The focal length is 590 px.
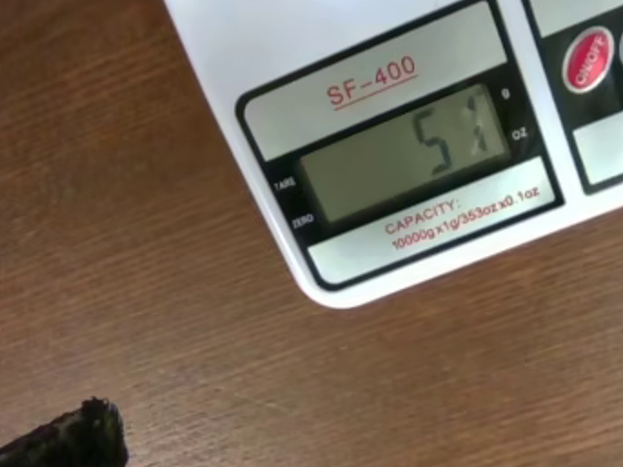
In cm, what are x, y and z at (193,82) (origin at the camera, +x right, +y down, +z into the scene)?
(-3.3, -4.3, 17.6)

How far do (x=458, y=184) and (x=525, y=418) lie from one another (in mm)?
78

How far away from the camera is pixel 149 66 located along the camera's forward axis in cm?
17.7

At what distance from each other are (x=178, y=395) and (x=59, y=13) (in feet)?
0.386

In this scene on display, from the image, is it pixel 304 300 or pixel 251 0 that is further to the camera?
pixel 304 300

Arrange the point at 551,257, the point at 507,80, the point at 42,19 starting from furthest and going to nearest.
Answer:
the point at 42,19, the point at 551,257, the point at 507,80

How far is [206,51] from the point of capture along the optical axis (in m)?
0.150

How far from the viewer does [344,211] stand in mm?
155

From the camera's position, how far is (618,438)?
0.166 meters

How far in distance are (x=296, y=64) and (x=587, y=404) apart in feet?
0.420

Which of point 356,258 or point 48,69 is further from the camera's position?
point 48,69

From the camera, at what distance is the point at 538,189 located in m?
0.144

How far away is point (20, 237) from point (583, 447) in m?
0.183

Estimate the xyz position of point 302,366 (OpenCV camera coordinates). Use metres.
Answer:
(-0.002, 0.041, 0.183)

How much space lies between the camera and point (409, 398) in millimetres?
178

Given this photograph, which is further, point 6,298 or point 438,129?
point 6,298

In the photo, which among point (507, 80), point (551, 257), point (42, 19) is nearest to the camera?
point (507, 80)

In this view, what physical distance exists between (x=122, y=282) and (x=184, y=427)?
50 mm

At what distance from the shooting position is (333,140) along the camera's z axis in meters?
0.150

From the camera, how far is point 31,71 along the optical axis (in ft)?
0.607

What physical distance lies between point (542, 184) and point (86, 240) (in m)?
0.135

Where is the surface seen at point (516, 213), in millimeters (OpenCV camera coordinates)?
(53, -5, 147)

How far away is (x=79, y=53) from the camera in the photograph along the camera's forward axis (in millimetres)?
181
